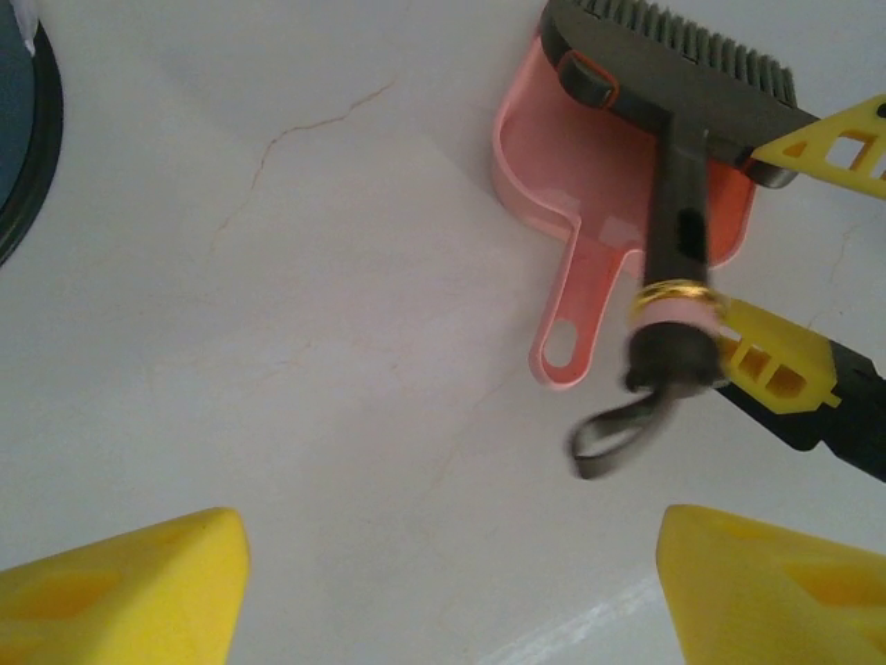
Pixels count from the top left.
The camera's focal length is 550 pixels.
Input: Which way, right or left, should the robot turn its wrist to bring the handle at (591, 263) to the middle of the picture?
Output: Right.
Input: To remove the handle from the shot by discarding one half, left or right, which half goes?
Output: Right.
